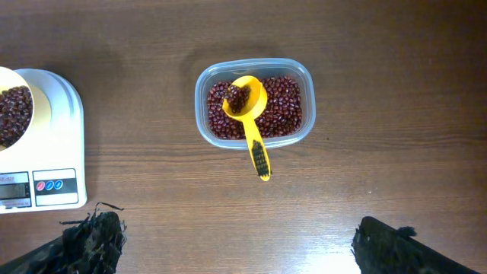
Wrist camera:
If the end effector wanted to touch the bowl located at (262, 68), how should it shift along each of its own axes, in centimeters?
Answer: 2.8 to the right; 1.5 up; 28.3 forward
I need to line up with the scale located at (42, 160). How far sideways, in centimeters?
Answer: 30.9 to the left
Depth estimate for the scale, please. Report lengths in centimeters. Leave out the unit.
Answer: 37.8
